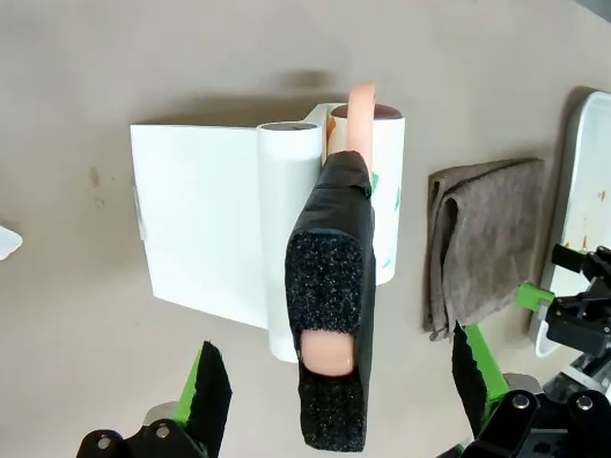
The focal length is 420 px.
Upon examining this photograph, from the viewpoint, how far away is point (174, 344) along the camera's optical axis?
263mm

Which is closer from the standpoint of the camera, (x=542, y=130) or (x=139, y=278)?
(x=139, y=278)

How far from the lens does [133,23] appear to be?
191 mm

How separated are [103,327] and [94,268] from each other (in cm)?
4.0

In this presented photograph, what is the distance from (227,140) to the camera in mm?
181

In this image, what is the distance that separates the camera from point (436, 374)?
1.408 ft

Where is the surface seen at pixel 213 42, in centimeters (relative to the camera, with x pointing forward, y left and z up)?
(21.5, 5.3, 10.4)

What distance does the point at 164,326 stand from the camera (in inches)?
10.05

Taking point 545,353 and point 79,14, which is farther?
point 545,353

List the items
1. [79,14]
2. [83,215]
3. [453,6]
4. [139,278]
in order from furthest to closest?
[453,6] → [139,278] → [83,215] → [79,14]

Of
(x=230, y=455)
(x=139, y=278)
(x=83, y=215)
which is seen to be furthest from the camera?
(x=230, y=455)

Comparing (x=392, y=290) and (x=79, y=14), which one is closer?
(x=79, y=14)

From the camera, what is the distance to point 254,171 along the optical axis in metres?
0.180

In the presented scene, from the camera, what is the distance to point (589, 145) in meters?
0.453

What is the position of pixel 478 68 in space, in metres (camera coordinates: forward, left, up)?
(0.314, -0.144, 0.137)

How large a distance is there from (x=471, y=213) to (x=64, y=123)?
310 mm

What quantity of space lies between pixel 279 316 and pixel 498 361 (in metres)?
0.436

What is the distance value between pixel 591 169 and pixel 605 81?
0.125m

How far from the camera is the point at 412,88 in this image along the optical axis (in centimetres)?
28.9

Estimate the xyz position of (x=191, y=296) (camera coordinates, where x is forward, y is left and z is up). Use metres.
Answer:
(0.228, 0.065, -0.038)

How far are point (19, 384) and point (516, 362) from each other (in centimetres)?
59.9

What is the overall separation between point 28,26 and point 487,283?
0.432 m

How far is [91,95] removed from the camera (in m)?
0.193
